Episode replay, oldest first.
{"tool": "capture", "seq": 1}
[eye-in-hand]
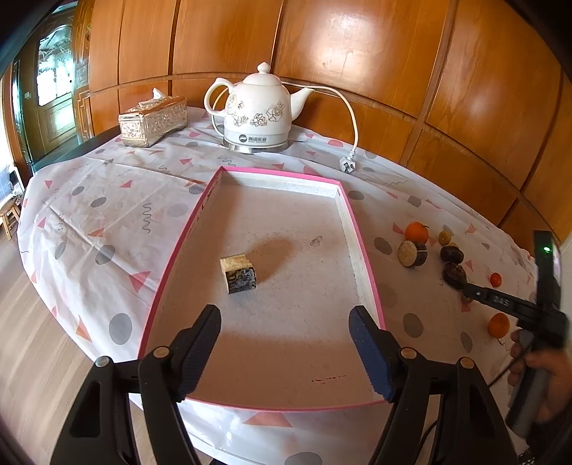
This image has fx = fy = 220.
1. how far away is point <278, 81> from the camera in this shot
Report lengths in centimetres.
35.9 cm
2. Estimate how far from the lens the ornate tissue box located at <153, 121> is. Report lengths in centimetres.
39.6 cm
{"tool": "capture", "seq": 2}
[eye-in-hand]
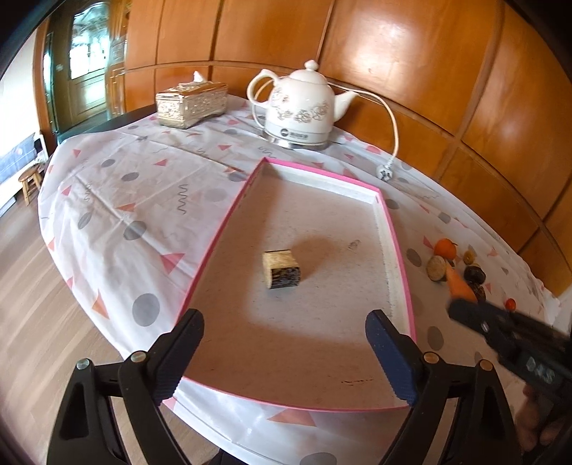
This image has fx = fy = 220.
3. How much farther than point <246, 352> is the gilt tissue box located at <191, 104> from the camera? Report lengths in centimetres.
25.0 cm
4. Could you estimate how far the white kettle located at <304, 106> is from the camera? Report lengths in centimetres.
35.7 cm
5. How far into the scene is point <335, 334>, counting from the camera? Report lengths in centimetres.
17.8 cm
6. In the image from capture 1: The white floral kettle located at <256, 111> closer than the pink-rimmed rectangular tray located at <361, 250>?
No
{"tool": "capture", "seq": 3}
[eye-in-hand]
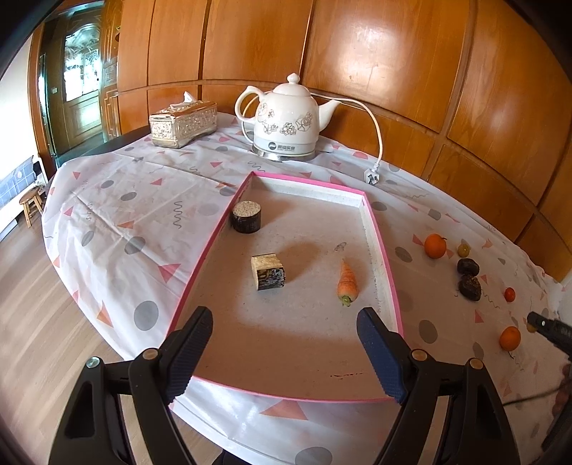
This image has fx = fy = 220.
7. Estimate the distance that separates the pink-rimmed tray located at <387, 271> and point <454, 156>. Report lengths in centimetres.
43.8 cm
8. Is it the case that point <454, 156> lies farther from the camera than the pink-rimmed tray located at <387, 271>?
Yes
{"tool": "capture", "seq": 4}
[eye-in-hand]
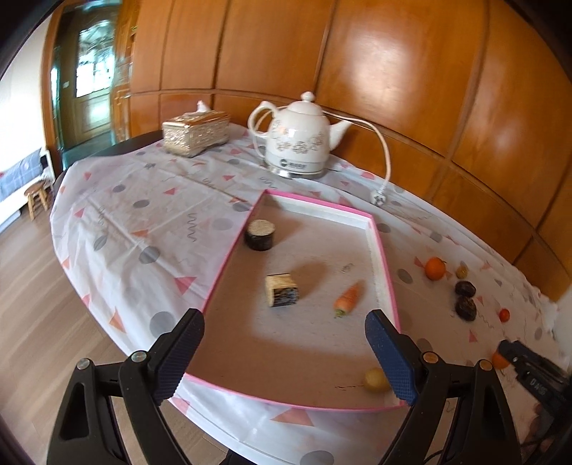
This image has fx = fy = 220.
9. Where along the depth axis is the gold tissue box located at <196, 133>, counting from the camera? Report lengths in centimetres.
47.1 cm
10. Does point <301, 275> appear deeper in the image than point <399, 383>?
Yes
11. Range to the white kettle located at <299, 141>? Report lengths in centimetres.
41.9 cm
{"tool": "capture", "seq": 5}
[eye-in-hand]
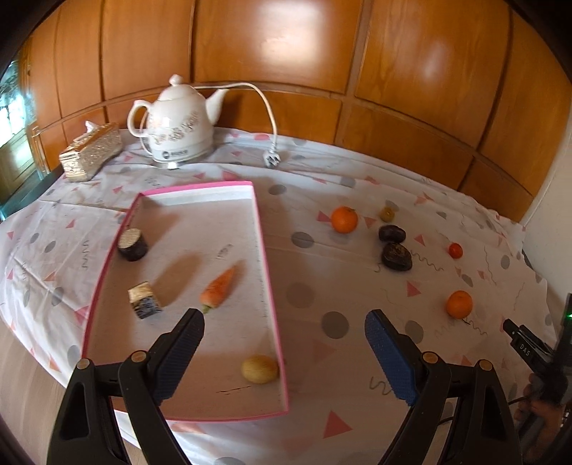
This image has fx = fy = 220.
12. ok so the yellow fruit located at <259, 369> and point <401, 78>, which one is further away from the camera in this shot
Point <401, 78>
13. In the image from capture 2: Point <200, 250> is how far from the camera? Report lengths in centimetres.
21.4 cm
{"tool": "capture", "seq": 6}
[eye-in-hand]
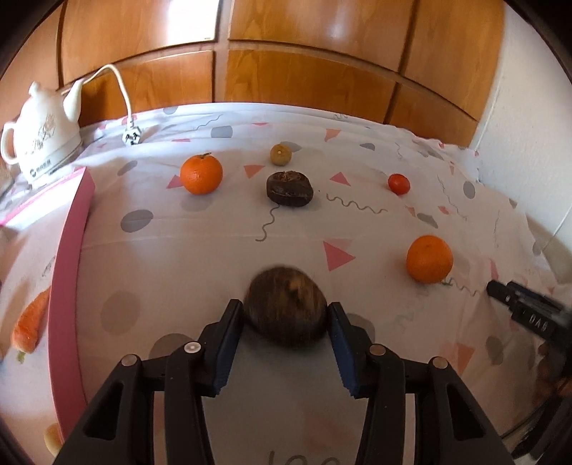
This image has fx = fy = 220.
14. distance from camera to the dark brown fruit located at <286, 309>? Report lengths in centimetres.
9.9 cm
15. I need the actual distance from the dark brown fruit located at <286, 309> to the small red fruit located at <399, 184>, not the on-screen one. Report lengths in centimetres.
23.1 cm
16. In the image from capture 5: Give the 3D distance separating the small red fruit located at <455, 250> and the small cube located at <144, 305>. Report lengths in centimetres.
46.4 cm
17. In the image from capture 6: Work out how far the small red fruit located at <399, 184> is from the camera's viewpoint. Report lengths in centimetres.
24.1 cm
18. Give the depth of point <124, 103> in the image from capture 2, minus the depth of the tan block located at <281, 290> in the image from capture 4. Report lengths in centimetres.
62.1 cm
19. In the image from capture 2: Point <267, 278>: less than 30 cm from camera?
Yes
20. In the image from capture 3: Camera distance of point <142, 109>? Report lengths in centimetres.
74.7 cm
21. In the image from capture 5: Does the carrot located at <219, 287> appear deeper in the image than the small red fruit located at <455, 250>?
No
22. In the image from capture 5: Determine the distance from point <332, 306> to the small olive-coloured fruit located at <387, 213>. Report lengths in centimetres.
20.7 cm
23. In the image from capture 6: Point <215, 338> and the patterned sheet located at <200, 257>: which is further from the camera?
The patterned sheet located at <200, 257>
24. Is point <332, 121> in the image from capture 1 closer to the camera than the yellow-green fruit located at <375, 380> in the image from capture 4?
No
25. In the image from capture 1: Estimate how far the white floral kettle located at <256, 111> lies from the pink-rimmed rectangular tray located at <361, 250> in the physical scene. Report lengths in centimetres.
32.9 cm
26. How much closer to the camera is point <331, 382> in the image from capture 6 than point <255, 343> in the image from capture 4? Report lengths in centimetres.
9.2 cm
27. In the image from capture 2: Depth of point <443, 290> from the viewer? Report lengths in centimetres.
24.3 cm
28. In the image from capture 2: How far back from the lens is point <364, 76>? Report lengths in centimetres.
37.8 cm
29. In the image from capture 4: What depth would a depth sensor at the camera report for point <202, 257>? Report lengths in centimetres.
26.1 cm
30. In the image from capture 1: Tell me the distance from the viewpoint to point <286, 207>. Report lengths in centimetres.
30.1 cm
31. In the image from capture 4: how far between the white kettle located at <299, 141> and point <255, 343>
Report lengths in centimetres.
39.2 cm
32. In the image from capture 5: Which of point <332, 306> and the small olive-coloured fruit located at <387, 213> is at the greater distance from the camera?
The small olive-coloured fruit located at <387, 213>
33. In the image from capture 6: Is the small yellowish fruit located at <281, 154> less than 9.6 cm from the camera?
No
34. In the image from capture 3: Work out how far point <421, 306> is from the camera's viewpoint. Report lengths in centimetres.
22.3 cm
